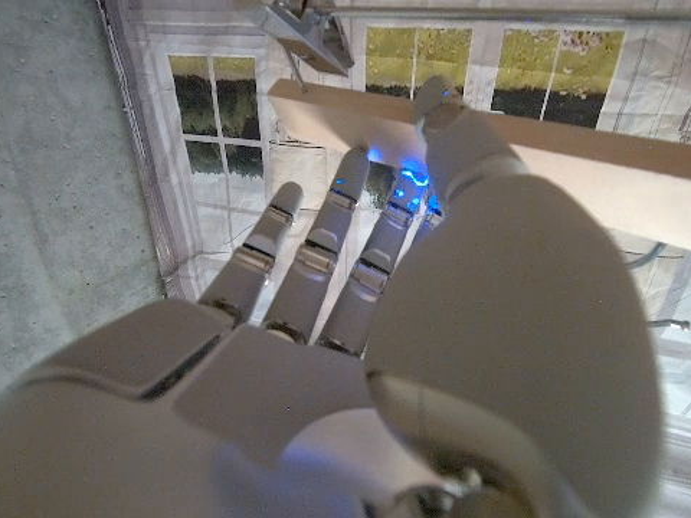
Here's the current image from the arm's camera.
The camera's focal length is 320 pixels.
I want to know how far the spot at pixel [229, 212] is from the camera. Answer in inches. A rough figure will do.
27 inches
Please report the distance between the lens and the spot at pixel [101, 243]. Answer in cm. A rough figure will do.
70 centimeters
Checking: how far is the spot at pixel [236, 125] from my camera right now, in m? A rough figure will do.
0.61 meters
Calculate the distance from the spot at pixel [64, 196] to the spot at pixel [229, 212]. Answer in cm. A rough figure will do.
28 centimeters
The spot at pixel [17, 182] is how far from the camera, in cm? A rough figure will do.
56 centimeters
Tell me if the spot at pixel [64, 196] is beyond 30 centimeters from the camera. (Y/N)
Y
